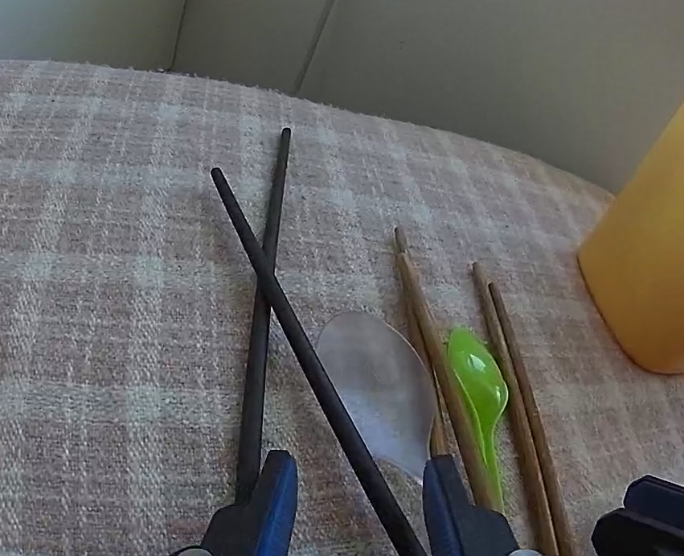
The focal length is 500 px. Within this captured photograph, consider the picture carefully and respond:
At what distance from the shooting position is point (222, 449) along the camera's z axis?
119 mm

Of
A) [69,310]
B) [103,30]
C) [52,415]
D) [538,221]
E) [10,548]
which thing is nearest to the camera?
[10,548]

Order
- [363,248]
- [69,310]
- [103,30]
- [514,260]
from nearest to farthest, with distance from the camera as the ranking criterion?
[69,310] → [363,248] → [514,260] → [103,30]

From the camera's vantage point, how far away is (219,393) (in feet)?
0.423

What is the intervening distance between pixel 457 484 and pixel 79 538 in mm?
88

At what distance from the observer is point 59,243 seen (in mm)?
141

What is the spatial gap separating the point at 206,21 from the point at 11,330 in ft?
1.394

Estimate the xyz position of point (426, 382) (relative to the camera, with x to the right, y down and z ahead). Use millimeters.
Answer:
(27, 33, 156)

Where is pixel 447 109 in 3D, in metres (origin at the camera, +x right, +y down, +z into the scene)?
(0.091, -0.151, 0.414)

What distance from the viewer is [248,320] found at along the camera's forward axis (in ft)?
0.486

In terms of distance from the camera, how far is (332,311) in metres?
0.162

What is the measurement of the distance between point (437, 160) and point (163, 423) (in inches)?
7.68

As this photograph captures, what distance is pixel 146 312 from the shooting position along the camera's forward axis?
5.39 inches

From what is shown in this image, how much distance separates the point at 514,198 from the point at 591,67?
0.188 meters

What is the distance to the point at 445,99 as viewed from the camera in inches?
16.08

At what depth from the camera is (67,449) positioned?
0.103m

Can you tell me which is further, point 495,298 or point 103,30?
point 103,30

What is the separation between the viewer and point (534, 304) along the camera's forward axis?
206 millimetres

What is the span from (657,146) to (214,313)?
0.212 m

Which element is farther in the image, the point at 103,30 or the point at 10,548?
the point at 103,30

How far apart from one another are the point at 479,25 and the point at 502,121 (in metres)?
0.088

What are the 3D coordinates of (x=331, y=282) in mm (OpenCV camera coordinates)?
(-4, 1, 171)

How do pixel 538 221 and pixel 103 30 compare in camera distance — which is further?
pixel 103 30
